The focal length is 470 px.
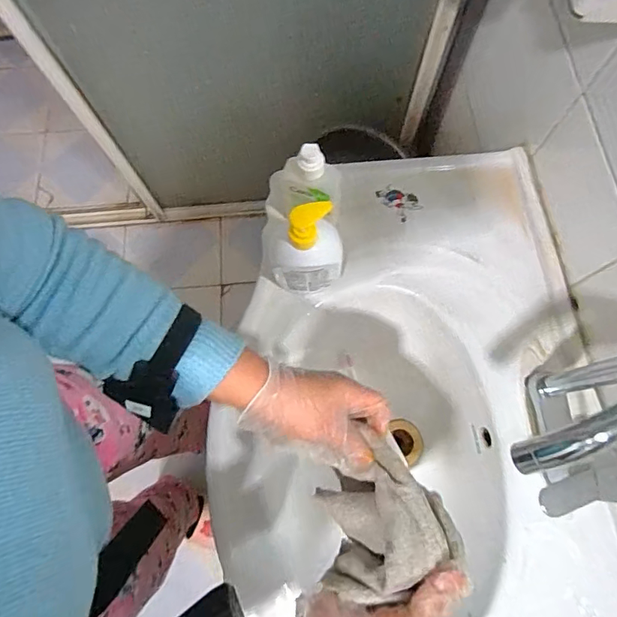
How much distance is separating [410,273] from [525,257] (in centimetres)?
15.8

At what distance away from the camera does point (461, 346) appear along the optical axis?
2.077 feet

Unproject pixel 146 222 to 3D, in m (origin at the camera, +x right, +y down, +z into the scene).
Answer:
(-0.537, -0.292, 1.532)

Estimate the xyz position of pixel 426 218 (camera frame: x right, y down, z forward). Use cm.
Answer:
(17.0, -13.4, 66.5)

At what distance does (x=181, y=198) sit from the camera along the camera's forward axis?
1.430 m

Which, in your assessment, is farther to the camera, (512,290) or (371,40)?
(371,40)

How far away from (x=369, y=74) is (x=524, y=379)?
0.749 meters

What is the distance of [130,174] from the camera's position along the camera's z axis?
1316 mm

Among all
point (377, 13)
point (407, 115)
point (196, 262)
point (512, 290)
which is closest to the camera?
point (512, 290)

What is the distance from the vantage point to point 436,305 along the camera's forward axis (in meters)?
0.633

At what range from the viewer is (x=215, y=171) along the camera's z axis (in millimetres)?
1312

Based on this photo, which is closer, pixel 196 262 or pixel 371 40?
pixel 371 40

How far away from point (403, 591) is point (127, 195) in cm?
145.5

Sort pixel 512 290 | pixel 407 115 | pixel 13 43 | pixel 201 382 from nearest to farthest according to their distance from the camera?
pixel 201 382
pixel 512 290
pixel 407 115
pixel 13 43

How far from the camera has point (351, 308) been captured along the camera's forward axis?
0.659 m

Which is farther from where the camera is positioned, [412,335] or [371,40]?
[371,40]

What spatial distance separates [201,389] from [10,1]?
80.6 centimetres

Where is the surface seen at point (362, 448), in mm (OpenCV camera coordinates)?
(48, 120, 434)

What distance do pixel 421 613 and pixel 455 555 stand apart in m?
0.045

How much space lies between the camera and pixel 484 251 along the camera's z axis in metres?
0.645

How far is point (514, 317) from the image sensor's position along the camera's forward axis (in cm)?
62.5

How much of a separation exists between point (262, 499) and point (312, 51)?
0.840 m

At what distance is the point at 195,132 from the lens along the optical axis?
1.140m
